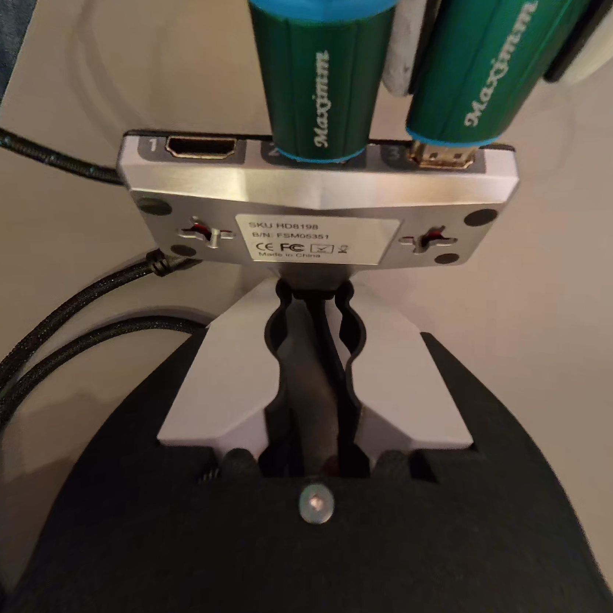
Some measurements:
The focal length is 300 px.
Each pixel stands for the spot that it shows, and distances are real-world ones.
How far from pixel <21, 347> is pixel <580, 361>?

I get 0.293 metres.

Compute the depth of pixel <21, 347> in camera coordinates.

I'd estimate 0.147 metres.

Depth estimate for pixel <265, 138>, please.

About 0.067 metres.

